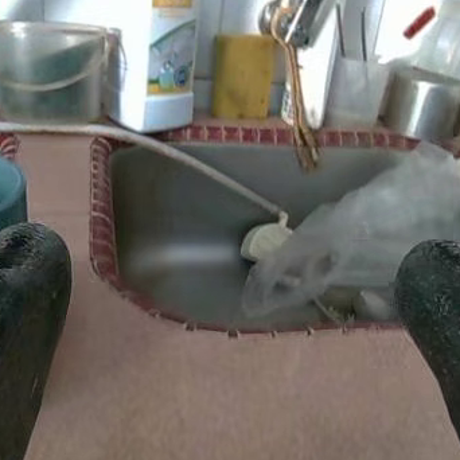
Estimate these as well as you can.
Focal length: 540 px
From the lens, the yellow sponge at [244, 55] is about 595 mm away.
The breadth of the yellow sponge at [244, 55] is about 66 mm.
